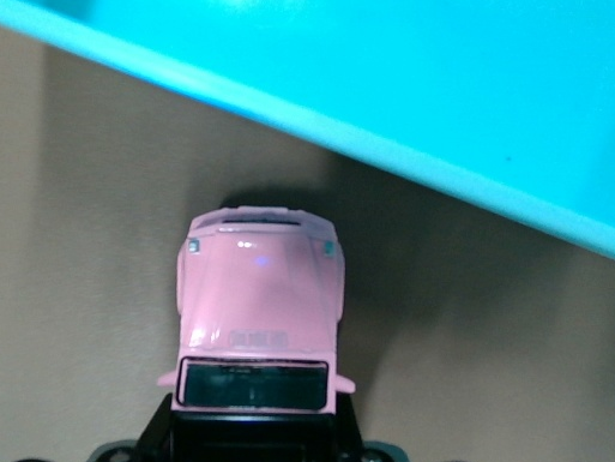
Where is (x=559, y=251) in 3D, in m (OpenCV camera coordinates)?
(0.091, 0.007, 0.170)

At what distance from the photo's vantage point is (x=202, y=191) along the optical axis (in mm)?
162

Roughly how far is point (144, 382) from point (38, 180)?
0.270ft

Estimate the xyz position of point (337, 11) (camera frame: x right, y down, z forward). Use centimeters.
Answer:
(1.0, -7.4, 15.9)

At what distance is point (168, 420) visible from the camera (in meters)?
0.133

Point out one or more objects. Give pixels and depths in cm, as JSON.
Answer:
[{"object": "pink hood", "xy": [258, 285], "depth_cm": 13.5}, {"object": "bin wall", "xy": [408, 127], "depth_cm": 16.4}]

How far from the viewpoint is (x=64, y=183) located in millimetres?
160

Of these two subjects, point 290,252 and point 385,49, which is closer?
point 290,252

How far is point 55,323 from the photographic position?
16.6 cm

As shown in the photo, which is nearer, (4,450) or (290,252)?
(290,252)

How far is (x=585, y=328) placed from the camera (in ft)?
0.569

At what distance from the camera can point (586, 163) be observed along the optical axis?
168mm

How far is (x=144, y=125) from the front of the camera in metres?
0.159

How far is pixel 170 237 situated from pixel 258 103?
0.253ft

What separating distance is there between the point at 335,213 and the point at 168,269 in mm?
63

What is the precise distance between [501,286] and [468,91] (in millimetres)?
70

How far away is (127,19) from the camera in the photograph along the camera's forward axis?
0.507 feet

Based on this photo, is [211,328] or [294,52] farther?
[294,52]
